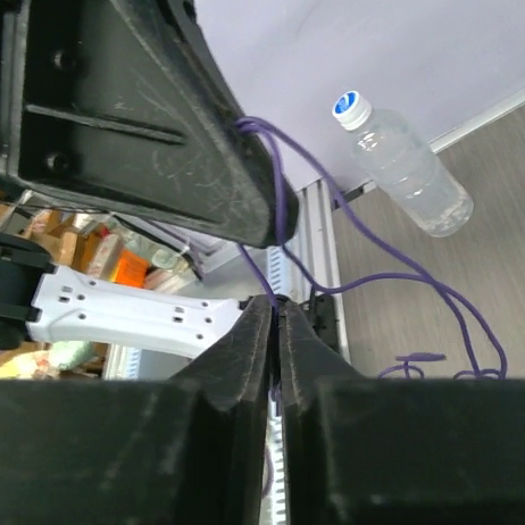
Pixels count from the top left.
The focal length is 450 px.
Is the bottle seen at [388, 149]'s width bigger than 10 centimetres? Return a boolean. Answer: False
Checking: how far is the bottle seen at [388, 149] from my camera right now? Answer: Estimated at 426 millimetres.
